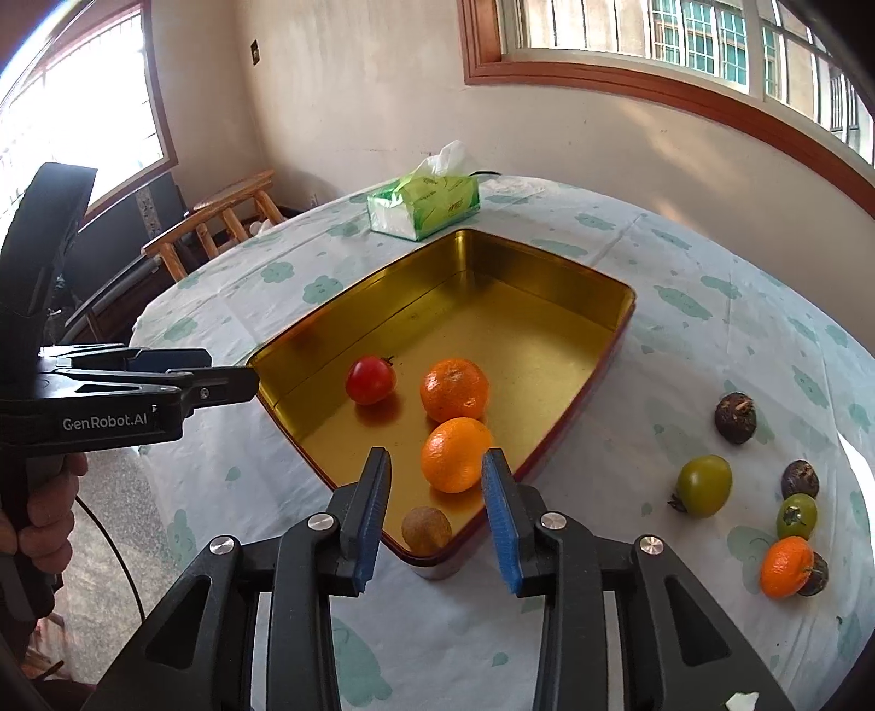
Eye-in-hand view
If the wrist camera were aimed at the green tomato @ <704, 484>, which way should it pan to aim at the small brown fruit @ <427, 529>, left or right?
left
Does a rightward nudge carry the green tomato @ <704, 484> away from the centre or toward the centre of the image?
away from the centre
